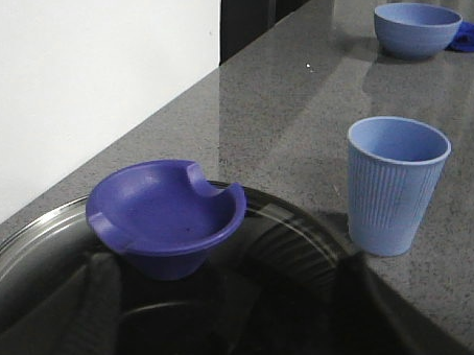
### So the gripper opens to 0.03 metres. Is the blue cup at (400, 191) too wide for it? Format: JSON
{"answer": true}

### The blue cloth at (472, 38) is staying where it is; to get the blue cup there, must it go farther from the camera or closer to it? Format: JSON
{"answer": "farther"}

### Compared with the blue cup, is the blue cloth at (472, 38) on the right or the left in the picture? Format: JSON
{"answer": "right"}

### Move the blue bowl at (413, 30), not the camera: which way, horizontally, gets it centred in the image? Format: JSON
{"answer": "left"}

